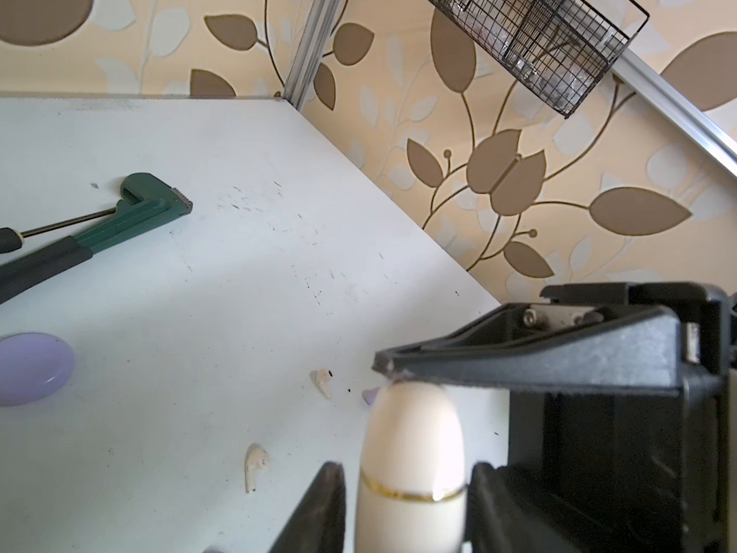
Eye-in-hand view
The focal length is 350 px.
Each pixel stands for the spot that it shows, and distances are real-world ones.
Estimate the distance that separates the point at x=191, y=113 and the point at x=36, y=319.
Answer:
39.0cm
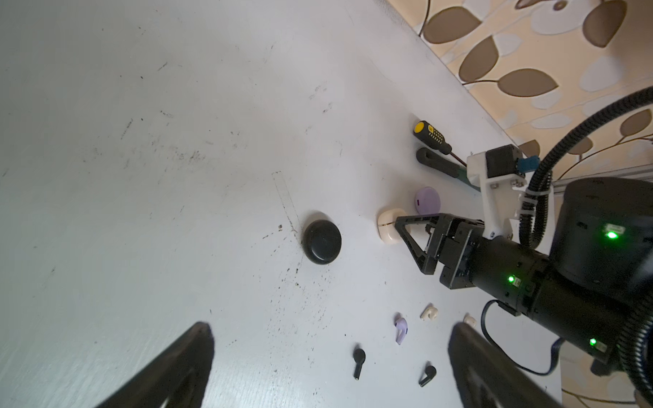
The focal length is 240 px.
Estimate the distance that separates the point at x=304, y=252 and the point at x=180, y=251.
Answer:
12.4cm
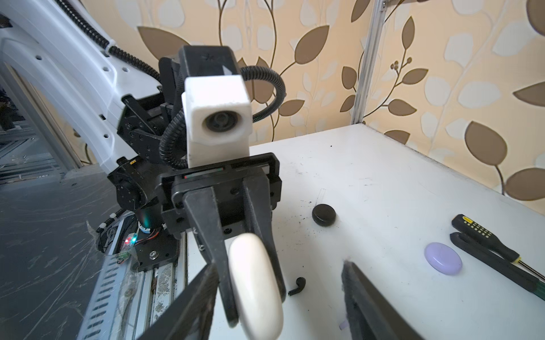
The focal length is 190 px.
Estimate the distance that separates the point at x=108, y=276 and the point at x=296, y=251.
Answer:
31.1cm
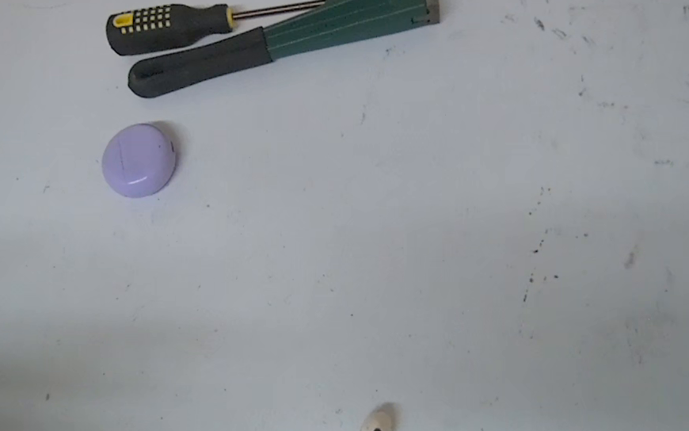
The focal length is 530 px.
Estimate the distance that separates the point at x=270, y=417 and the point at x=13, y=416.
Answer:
16.4cm
